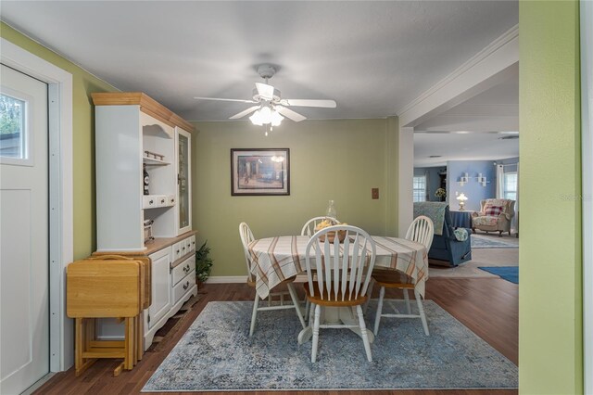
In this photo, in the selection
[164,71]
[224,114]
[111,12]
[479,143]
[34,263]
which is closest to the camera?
[111,12]

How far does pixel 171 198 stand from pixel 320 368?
2.03 metres

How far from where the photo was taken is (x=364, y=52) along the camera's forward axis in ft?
6.56

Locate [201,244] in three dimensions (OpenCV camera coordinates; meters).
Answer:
(-1.25, 0.62, 3.76)

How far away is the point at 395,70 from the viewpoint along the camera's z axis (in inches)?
91.5

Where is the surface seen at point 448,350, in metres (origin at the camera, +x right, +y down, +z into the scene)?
(1.13, 1.13, 2.12)

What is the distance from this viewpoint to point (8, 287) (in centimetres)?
167

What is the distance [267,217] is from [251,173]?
0.61 metres

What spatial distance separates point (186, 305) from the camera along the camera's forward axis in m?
3.02

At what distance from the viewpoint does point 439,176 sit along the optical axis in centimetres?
1133

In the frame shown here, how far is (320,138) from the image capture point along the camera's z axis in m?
3.77

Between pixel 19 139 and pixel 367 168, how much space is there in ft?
11.0

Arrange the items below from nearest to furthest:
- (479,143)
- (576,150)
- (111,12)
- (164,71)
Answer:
(576,150), (111,12), (164,71), (479,143)

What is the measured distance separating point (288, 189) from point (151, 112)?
1854 millimetres

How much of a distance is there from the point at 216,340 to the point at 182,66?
2.17 meters

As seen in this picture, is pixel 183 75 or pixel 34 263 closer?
pixel 34 263

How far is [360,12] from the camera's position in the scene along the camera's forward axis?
1.55 metres

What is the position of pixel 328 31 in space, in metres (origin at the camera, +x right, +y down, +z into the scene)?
(0.19, -1.00, 1.73)

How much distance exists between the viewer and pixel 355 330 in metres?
2.25

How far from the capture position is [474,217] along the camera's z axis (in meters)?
7.98

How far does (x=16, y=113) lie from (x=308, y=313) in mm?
2549

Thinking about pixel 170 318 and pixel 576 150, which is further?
pixel 170 318

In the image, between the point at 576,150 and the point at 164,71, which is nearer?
the point at 576,150
